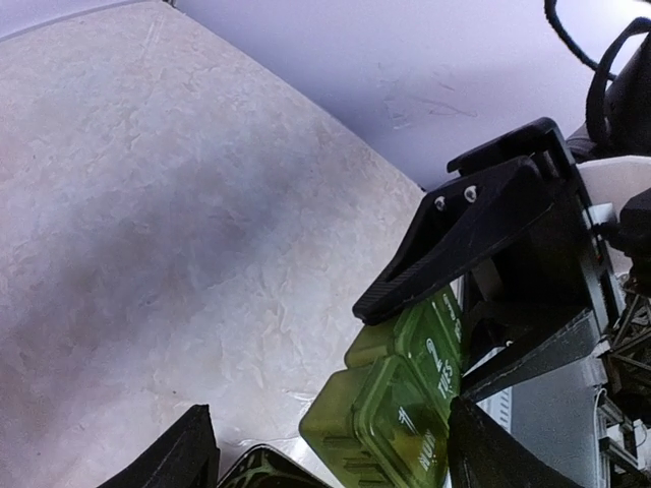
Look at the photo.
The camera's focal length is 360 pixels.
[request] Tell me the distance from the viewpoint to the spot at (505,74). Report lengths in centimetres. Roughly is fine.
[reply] about 51cm
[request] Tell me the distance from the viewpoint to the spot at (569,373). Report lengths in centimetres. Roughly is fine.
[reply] about 58cm
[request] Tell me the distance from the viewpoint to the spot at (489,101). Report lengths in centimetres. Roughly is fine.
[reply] about 55cm
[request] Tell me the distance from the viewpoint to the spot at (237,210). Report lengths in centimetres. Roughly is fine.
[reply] about 35cm
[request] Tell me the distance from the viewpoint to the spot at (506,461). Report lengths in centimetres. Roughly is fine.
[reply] about 6cm
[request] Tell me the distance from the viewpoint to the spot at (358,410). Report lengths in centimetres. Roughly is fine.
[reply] about 8cm
